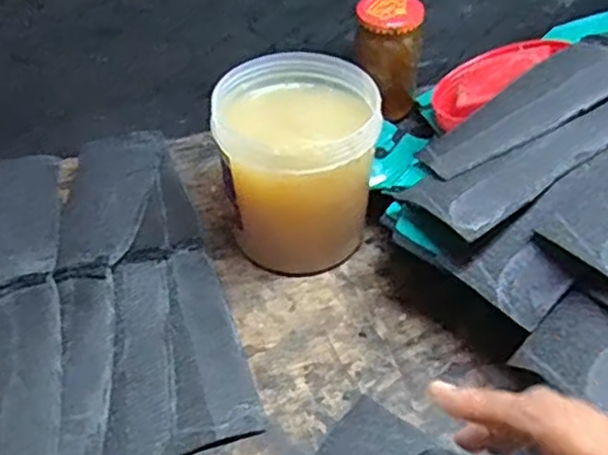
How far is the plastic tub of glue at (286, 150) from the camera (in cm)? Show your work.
Edges: (295, 51), (295, 275)
Physical size ≈ 17.2 cm
Size in pixels = 275 − 51 = 224 px
Focal length ≈ 700 px
Depth = focal length × physical size ÷ size in pixels = 700 × 17.2 ÷ 224 = 53.8 cm
